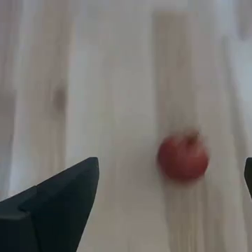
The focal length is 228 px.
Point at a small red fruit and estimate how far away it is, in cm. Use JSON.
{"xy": [182, 158], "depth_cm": 18.9}
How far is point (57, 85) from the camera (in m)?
0.216
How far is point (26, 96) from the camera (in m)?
0.206
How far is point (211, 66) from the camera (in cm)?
27.4
